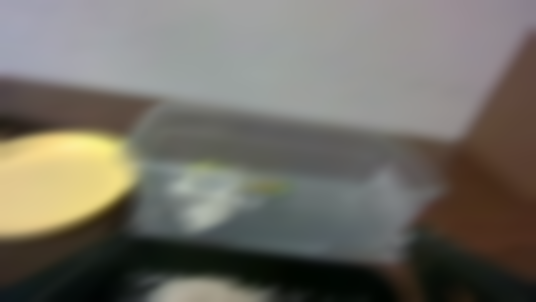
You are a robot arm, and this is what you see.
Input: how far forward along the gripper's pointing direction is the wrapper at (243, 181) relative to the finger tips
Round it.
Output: 5 inches
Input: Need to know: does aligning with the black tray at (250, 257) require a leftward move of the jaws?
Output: yep
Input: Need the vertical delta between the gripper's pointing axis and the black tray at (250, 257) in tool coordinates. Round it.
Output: down by 5 inches
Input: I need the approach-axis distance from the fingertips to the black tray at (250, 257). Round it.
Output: 4 inches
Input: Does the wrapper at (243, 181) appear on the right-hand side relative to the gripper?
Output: nope
